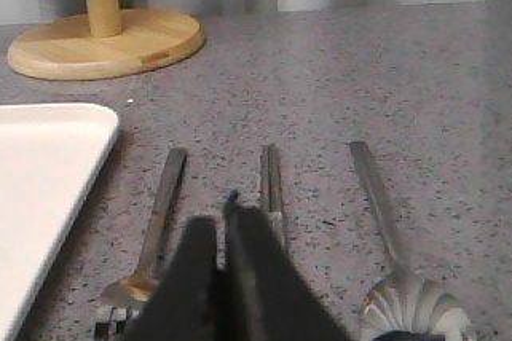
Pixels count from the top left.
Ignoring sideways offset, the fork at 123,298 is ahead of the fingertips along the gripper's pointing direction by 13 cm.
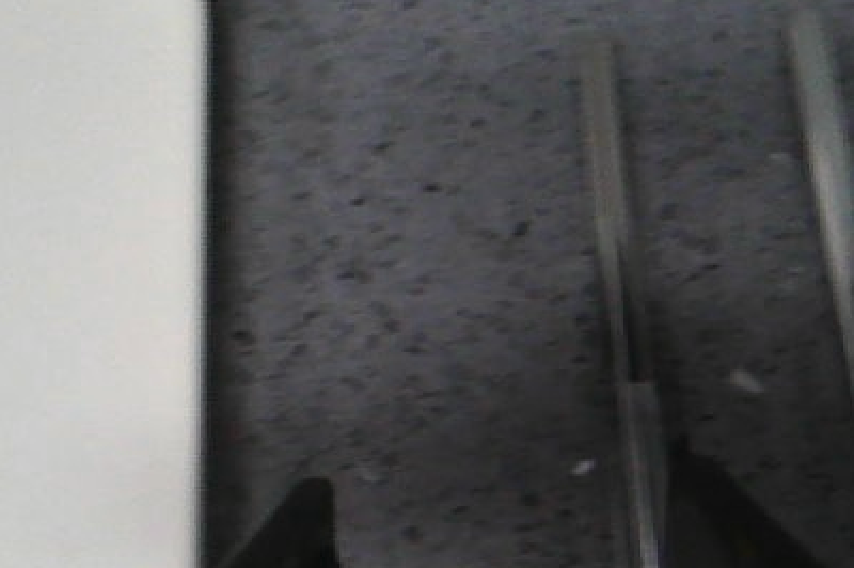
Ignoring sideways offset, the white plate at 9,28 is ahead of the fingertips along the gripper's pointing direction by 13 cm.
